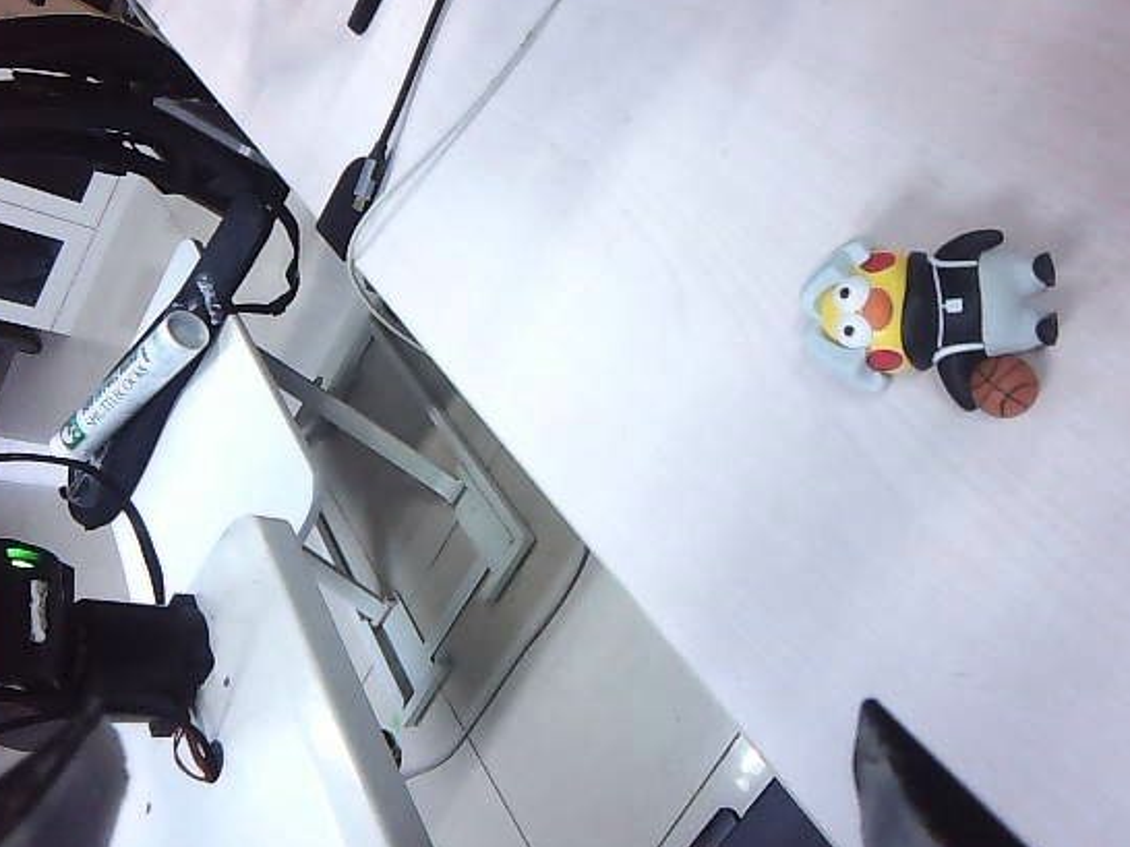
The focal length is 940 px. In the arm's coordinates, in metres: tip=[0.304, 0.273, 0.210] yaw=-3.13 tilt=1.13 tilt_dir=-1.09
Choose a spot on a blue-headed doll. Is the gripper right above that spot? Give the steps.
Blue-headed doll: at (924, 309)
Where the gripper would land: (1084, 750)
Gap right in the picture ≈ -0.010 m
Gap up in the picture ≈ 0.101 m
Picture right, in the arm's axes = (cos(yaw), sin(yaw)) = (cos(-3.13), sin(-3.13)) = (-1.000, -0.012)
Picture up, in the arm's axes = (-sin(yaw), cos(yaw)) = (0.012, -1.000)
Move = gap right * picture right + gap up * picture up = -0.010 * (-1.000, -0.012) + 0.101 * (0.012, -1.000) = (0.011, -0.101) m
Target = tip + move = (0.304, 0.273) + (0.011, -0.101) = (0.315, 0.172) m
Length of the move = sqrt(0.011^2 + (-0.101)^2) = 0.102 m
Lined up (within 0.02 m)? 0.102 >= 0.02, so no
